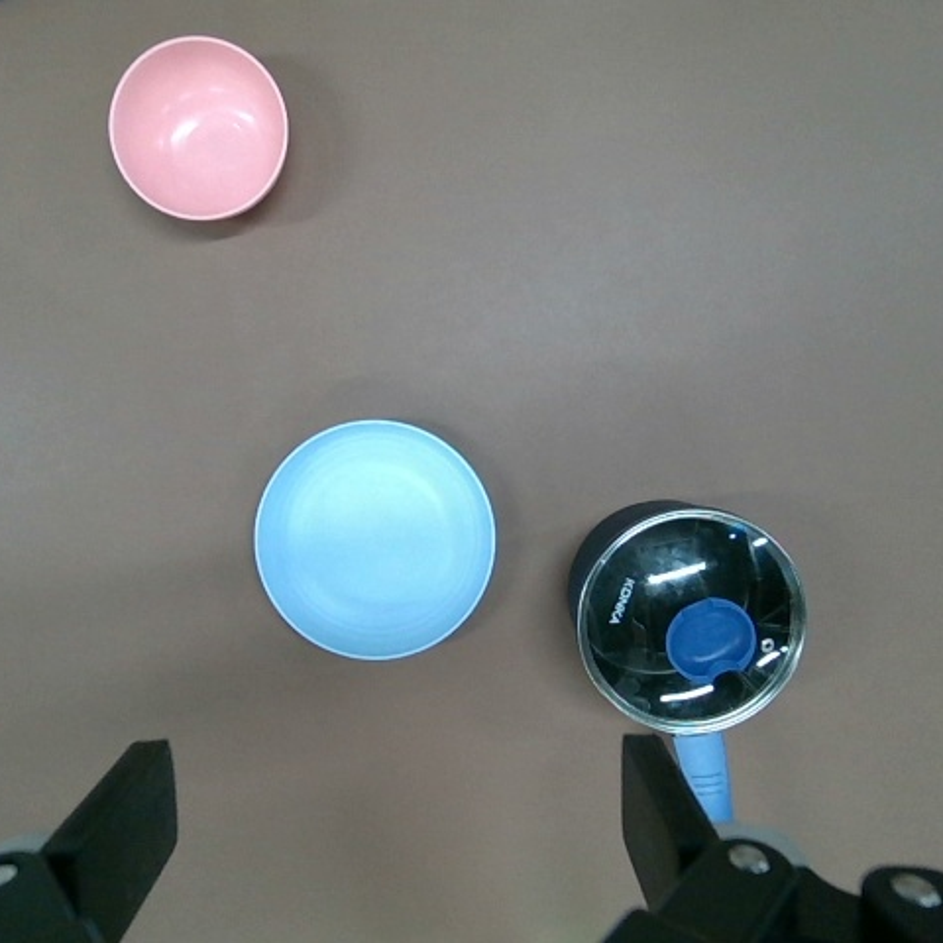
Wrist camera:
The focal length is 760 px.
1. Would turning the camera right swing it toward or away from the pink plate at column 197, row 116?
away from
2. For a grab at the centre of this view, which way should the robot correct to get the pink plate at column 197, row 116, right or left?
left
